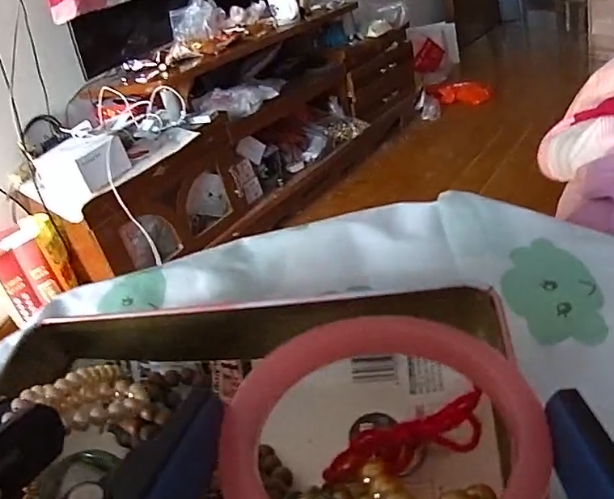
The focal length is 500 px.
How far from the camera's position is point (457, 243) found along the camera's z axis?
23.1cm

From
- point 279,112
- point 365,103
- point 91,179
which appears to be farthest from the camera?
point 365,103

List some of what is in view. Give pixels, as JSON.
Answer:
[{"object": "pink bangle", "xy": [385, 445]}, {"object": "pearl strand", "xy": [95, 392]}]

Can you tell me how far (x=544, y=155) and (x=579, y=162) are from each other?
21.3cm

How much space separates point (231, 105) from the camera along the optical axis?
48.74 inches

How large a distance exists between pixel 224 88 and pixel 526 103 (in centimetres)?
134.2

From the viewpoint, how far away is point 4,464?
4.21 inches

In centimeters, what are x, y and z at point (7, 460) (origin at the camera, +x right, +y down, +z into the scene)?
(-8.4, 5.6, 10.9)

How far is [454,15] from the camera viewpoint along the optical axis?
2.666 meters

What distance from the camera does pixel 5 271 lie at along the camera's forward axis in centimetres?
107.3

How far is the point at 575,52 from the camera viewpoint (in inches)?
100.75

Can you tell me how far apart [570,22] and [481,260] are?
12.358ft

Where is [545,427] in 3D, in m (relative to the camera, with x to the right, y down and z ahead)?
(0.053, 0.040, 0.097)

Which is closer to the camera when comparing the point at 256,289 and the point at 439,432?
the point at 439,432

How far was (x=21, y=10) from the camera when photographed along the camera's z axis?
42.43 inches

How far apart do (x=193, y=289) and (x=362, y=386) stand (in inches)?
4.40

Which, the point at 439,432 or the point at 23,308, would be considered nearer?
the point at 439,432

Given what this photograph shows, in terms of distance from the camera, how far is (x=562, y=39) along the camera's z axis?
9.369 feet
